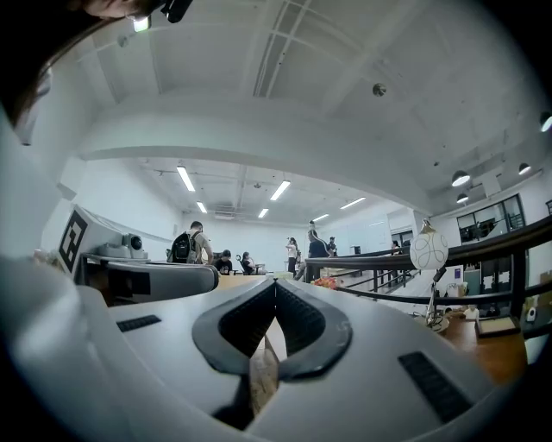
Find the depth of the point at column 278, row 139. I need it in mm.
about 1555 millimetres
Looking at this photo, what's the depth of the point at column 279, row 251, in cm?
about 521.6 centimetres
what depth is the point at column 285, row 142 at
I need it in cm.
about 158.2 centimetres
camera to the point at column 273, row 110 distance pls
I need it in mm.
about 1693 millimetres
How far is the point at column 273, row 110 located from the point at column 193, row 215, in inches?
about 193.8 inches
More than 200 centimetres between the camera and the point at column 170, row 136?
no
